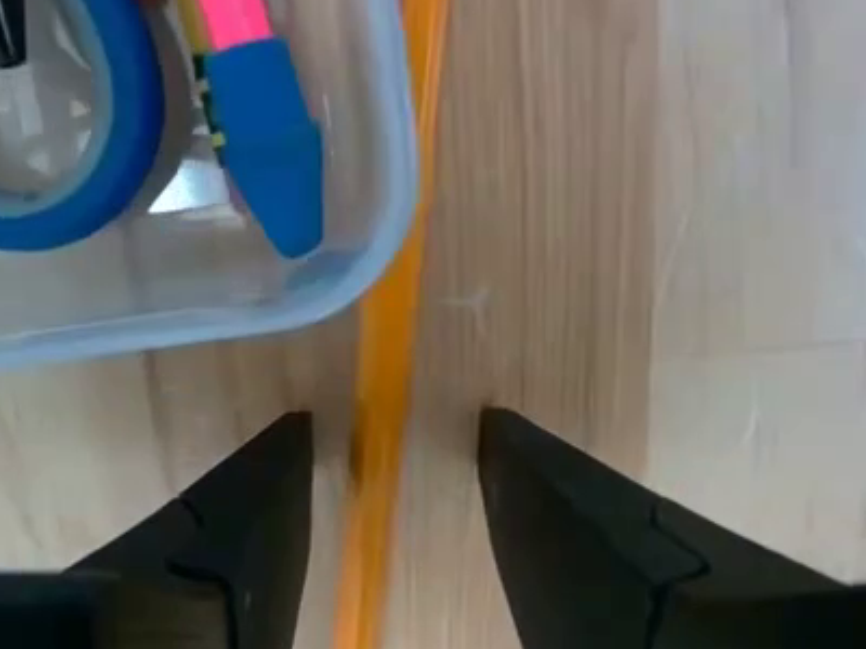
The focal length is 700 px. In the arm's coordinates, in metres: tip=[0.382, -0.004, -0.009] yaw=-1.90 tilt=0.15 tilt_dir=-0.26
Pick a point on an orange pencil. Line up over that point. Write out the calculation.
Orange pencil: at (386, 360)
Where the gripper would land: (403, 445)
Gap right in the picture ≈ -0.003 m
Gap up in the picture ≈ 0.015 m
Picture right, in the arm's axes = (cos(yaw), sin(yaw)) = (cos(-1.90), sin(-1.90)) = (-0.323, -0.946)
Picture up, in the arm's axes = (-sin(yaw), cos(yaw)) = (0.946, -0.323)
Move = gap right × picture right + gap up × picture up = -0.003 × (-0.323, -0.946) + 0.015 × (0.946, -0.323) = (0.015, -0.002) m
New position = tip + move = (0.382, -0.004) + (0.015, -0.002) = (0.397, -0.006) m
Length of the move = √(0.015² + (-0.002)²) = 0.015 m
Lined up before moving (within 0.02 m)? 0.015 < 0.02, so yes
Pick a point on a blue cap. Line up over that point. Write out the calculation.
Blue cap: at (247, 76)
Where the gripper would land: (403, 445)
Gap right in the picture ≈ -0.020 m
Gap up in the picture ≈ 0.052 m
Picture right, in the arm's axes = (cos(yaw), sin(yaw)) = (cos(-1.90), sin(-1.90)) = (-0.323, -0.946)
Picture up, in the arm's axes = (-sin(yaw), cos(yaw)) = (0.946, -0.323)
Move = gap right × picture right + gap up × picture up = -0.020 × (-0.323, -0.946) + 0.052 × (0.946, -0.323) = (0.056, 0.002) m
New position = tip + move = (0.382, -0.004) + (0.056, 0.002) = (0.438, -0.002) m
Length of the move = √(0.056² + 0.002²) = 0.056 m
Lined up before moving (within 0.02 m)? 0.056 ≥ 0.02, so no
